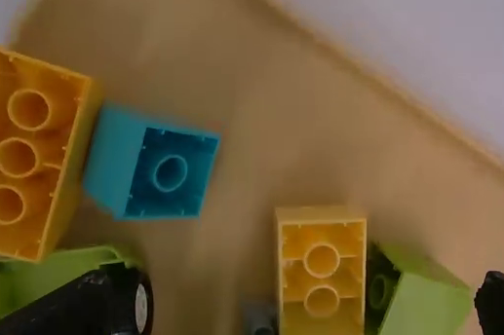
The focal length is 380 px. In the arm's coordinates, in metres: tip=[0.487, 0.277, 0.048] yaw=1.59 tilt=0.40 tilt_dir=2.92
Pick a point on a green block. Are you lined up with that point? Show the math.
Green block: pixel (426, 307)
Going straight down, the gripper lands at: (281, 242)
Error right in the image ≈ 0.052 m
Error up in the image ≈ -0.023 m
Image right, in the arm's axes = (cos(yaw), sin(yaw)) = (cos(1.59), sin(1.59)) = (-0.019, 1.000)
Image up, in the arm's axes = (-sin(yaw), cos(yaw)) = (-1.000, -0.019)
Move = error right · image right + error up · image up = 0.052 · (-0.019, 1.000) + (-0.023) · (-1.000, -0.019) = (0.022, 0.052) m
New position = tip + move = (0.487, 0.277) + (0.022, 0.052) = (0.509, 0.329) m
Length of the move = √(0.022² + 0.052²) = 0.056 m
Lined up (within 0.02 m)? 0.056 ≥ 0.02, so no
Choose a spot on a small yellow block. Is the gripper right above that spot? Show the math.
Small yellow block: pixel (323, 244)
Going straight down, the gripper lands at: (281, 242)
Error right in the image ≈ 0.015 m
Error up in the image ≈ 0.000 m
Image right, in the arm's axes = (cos(yaw), sin(yaw)) = (cos(1.59), sin(1.59)) = (-0.019, 1.000)
Image up, in the arm's axes = (-sin(yaw), cos(yaw)) = (-1.000, -0.019)
Move = error right · image right + error up · image up = 0.015 · (-0.019, 1.000) + 0.000 · (-1.000, -0.019) = (0.000, 0.015) m
New position = tip + move = (0.487, 0.277) + (0.000, 0.015) = (0.487, 0.292) m
Length of the move = √(0.000² + 0.015²) = 0.015 m
Lined up (within 0.02 m)? 0.015 < 0.02, so yes
